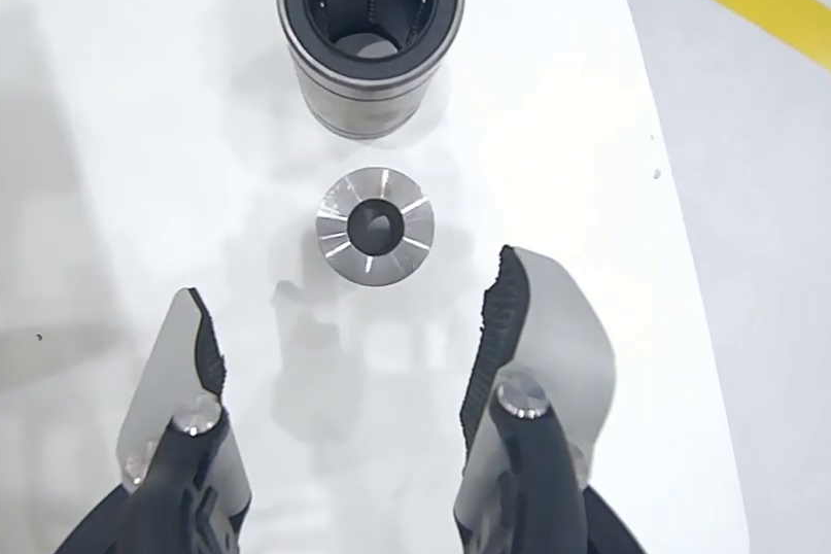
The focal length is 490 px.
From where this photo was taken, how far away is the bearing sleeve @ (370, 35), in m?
about 0.197 metres

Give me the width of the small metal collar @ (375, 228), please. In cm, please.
about 3.7 centimetres

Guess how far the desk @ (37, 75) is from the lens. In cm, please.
about 19.7 centimetres

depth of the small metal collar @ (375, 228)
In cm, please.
about 15.4 centimetres

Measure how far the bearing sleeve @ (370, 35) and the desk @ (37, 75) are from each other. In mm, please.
about 138 millimetres

